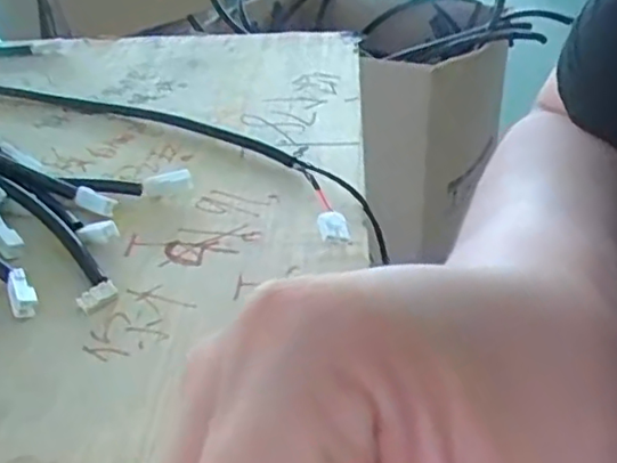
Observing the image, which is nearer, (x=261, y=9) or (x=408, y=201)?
(x=408, y=201)

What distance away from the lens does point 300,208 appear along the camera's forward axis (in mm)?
416

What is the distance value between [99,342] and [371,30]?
134.0 cm

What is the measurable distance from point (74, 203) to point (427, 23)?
3.998ft

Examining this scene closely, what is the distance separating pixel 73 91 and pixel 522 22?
1.009 meters

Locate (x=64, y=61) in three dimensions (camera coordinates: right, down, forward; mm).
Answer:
(-219, -153, 636)

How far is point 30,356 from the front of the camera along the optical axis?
0.325 m

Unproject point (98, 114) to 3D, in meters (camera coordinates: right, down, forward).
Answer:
(-0.161, -0.090, 0.546)

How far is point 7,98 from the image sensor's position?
574 millimetres

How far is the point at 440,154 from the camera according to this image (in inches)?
50.93

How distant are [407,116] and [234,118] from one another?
678 mm

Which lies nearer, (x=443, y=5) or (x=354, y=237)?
(x=354, y=237)

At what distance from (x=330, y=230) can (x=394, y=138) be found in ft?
2.639

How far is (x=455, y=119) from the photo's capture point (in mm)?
1290

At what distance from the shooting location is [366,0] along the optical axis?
158.7 centimetres

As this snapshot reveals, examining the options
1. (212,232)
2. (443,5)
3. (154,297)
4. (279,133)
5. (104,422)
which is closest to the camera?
(104,422)

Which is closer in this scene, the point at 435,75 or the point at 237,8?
the point at 435,75

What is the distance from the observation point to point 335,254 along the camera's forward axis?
0.383m

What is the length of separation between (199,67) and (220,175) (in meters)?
0.188

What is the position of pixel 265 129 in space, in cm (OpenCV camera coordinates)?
(-3.0, -7.2, 50.6)

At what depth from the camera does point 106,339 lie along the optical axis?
0.334m

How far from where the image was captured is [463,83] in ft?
4.138

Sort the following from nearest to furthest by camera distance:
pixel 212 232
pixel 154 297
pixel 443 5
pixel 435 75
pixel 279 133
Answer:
pixel 154 297 → pixel 212 232 → pixel 279 133 → pixel 435 75 → pixel 443 5
